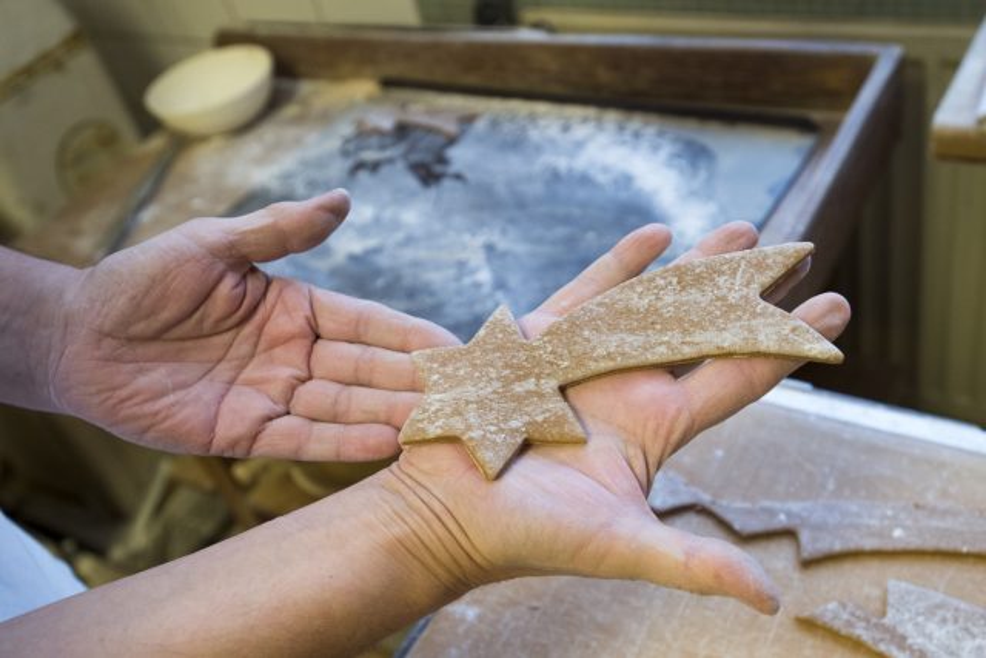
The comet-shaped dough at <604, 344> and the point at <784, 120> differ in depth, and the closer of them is the comet-shaped dough at <604, 344>.
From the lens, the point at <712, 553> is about 0.43 m away.
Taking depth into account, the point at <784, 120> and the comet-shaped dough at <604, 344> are 0.26 m apart.
